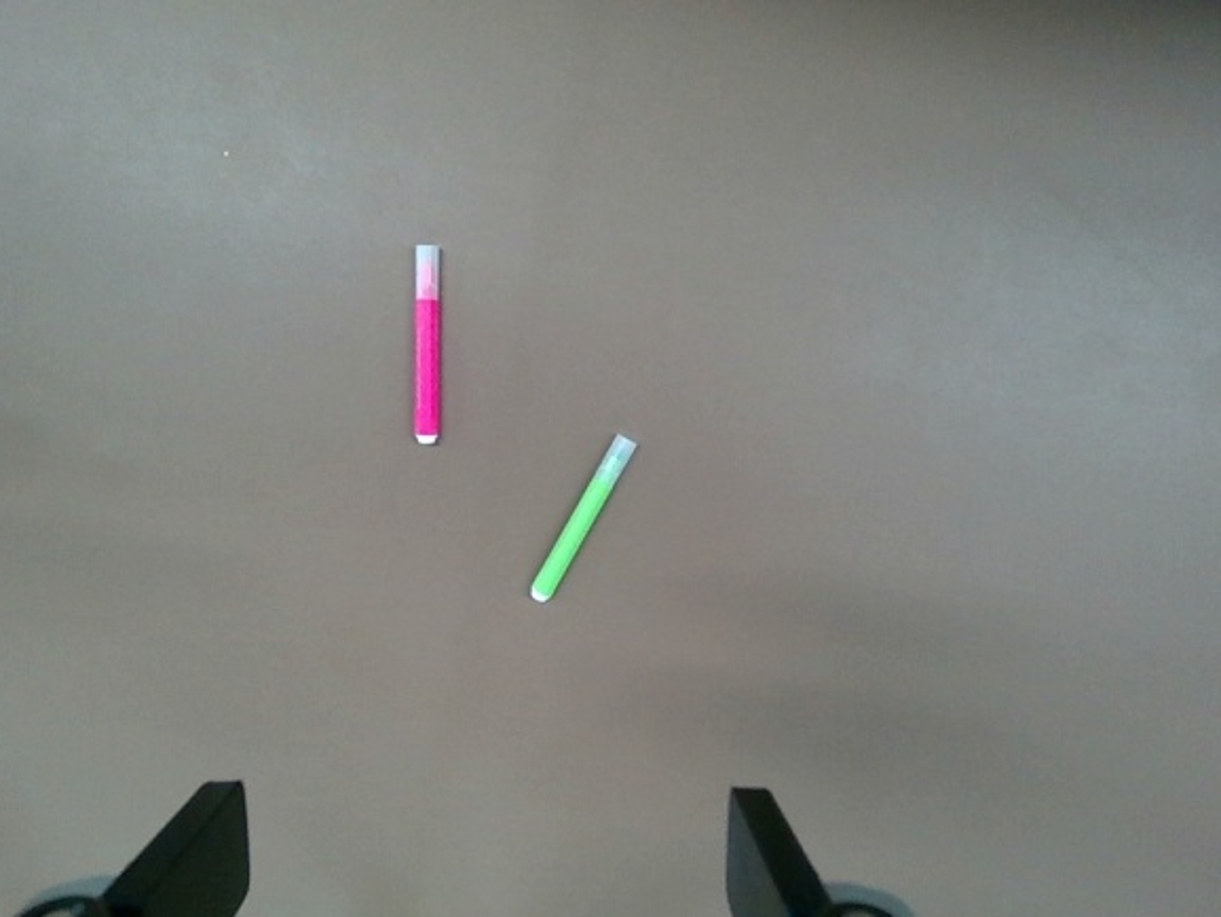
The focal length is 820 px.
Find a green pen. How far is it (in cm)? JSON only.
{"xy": [594, 497], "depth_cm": 57.7}
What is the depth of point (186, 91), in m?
0.537
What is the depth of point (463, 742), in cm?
62.5
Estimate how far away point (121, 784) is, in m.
0.640
